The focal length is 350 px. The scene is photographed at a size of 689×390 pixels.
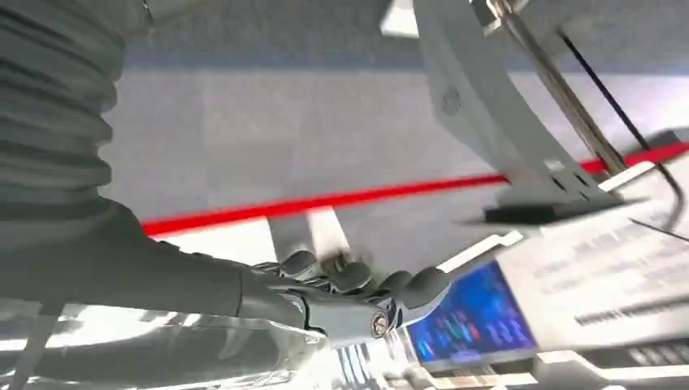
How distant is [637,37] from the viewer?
2.111 metres

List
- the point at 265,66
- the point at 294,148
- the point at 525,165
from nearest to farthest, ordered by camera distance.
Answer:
the point at 525,165 → the point at 265,66 → the point at 294,148

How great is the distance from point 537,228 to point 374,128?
1478mm

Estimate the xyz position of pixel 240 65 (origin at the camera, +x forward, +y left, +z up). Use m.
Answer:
(1.431, 0.426, 0.540)

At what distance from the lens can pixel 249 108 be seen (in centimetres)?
167.4

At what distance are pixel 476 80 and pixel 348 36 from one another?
63.3cm

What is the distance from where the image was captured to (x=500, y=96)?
42.30 inches

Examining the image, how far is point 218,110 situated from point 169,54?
0.360 metres

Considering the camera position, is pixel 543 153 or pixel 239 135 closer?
pixel 543 153

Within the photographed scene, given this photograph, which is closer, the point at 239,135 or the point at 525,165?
the point at 525,165

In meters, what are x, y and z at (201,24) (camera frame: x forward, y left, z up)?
(1.218, 0.503, 0.603)

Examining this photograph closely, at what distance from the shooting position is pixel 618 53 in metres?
2.196

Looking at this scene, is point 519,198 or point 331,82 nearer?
point 519,198

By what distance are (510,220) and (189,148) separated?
5.052 feet

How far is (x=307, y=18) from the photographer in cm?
132.6

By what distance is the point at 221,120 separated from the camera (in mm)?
1681

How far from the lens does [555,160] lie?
969 millimetres

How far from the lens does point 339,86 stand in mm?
1726

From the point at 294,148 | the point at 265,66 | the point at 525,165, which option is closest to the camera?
the point at 525,165

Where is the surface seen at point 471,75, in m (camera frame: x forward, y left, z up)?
(1.088, -0.393, 0.380)

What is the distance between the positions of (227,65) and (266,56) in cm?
16.0

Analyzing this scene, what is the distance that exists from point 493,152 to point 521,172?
108 millimetres

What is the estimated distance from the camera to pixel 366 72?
1.694 metres
